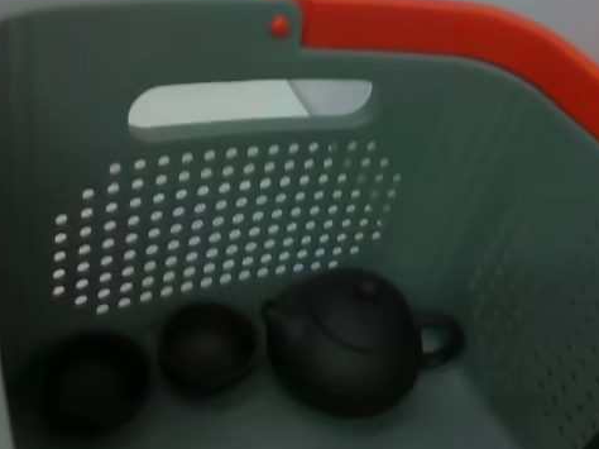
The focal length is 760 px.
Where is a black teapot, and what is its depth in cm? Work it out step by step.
Position in the image: (349, 354)
Edges: (310, 278), (404, 396)
Size in pixels = √((404 − 310)² + (396 − 278)²) = 151 px
True size ≈ 7.6 cm
Distance from the camera = focal length × true size / size in pixels = 760 × 7.6 / 151 = 38.3 cm
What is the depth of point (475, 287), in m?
0.408
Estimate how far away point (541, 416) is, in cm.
37.9
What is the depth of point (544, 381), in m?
0.375
